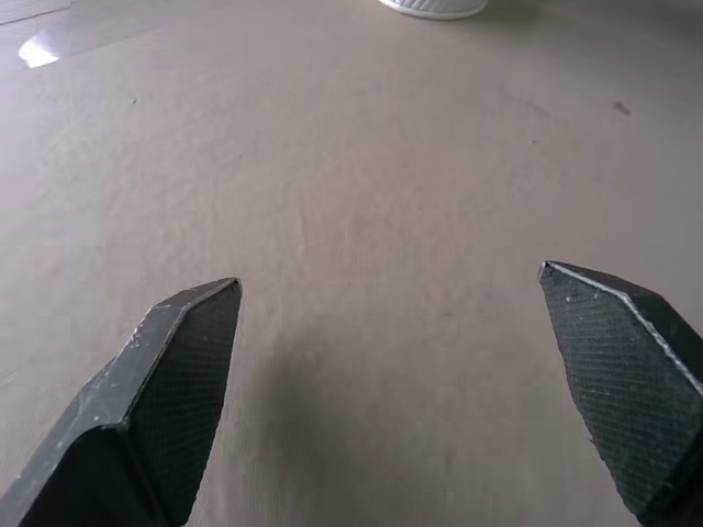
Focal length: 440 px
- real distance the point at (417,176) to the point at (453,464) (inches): 4
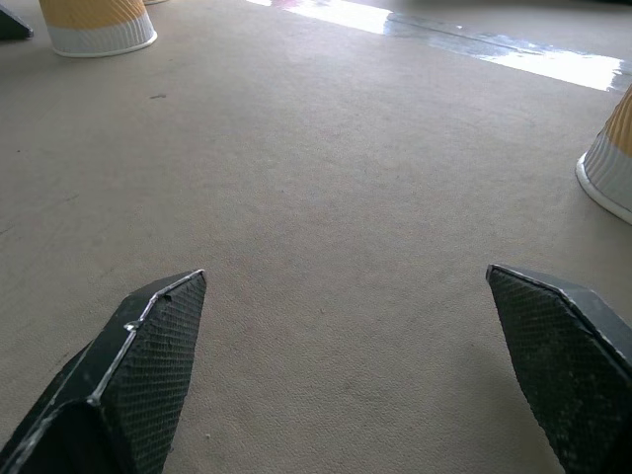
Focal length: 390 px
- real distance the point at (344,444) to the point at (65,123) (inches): 8
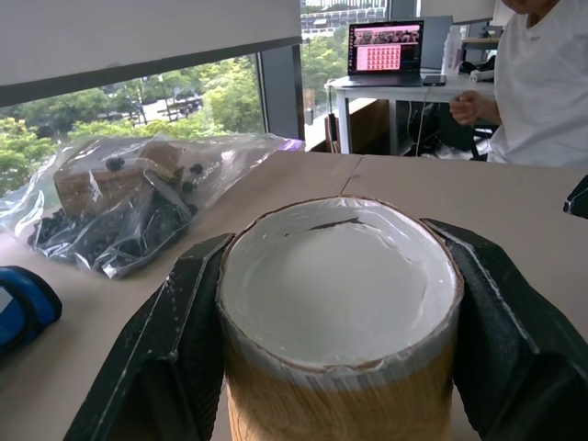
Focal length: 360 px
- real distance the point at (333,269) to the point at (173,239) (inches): 14
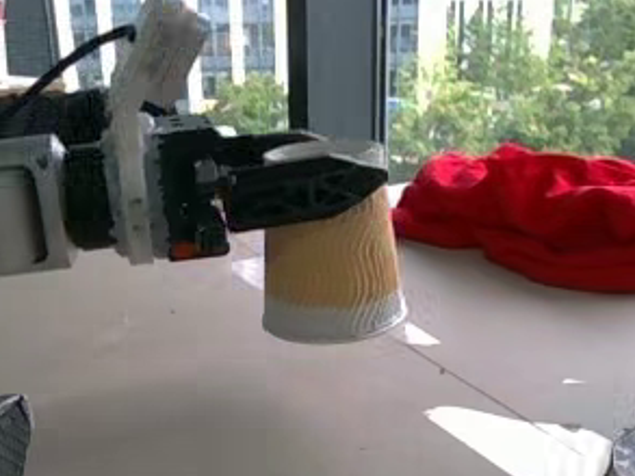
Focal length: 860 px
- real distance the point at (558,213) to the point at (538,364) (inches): 6
